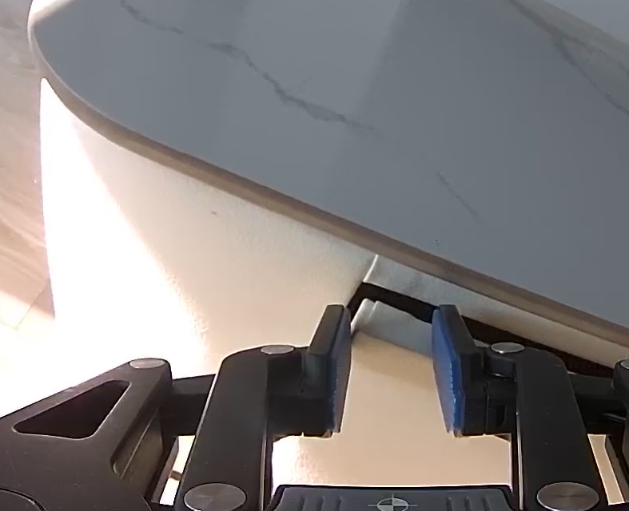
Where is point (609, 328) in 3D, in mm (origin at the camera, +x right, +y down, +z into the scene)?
(83, 23, 156)

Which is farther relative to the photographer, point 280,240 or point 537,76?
point 537,76

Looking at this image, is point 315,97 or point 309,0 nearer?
point 315,97

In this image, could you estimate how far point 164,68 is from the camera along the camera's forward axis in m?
0.171

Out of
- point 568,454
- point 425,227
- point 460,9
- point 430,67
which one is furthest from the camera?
point 460,9

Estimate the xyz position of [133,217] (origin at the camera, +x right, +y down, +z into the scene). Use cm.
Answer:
(-5.6, -1.1, 17.8)

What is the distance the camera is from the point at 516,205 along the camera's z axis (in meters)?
0.177

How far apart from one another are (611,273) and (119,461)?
15.2 centimetres

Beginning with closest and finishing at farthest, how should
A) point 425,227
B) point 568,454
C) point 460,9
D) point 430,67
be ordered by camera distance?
1. point 568,454
2. point 425,227
3. point 430,67
4. point 460,9

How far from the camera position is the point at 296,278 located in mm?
172

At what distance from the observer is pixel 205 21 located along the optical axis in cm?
19.5

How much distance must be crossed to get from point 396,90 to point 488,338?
0.091 meters

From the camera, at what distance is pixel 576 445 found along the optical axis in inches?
2.81

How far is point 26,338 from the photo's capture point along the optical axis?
19.49 inches

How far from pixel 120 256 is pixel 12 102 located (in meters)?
0.610

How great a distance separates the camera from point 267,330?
0.194 metres

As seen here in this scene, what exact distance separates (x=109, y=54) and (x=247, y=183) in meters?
0.064

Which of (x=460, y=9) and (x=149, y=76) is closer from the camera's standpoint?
(x=149, y=76)

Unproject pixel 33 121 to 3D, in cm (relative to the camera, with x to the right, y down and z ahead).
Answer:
(-35.1, -15.3, 66.6)

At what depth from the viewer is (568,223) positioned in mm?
178

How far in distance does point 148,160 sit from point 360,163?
0.060 metres

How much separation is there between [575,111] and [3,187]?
1.900 ft

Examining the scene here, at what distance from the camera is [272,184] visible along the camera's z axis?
0.153 metres
